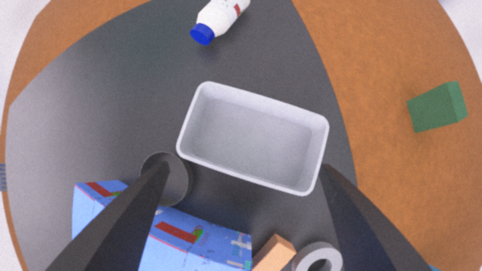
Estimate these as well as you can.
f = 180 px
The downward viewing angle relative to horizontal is 81°.
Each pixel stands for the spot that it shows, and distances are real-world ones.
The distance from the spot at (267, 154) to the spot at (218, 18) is 17.2cm.
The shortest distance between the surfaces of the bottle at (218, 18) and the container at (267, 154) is 6.8cm.
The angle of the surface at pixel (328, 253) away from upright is 90°.
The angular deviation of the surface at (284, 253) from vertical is 90°.
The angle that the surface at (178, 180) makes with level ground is 0°.
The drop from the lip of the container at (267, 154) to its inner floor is 4.0cm.
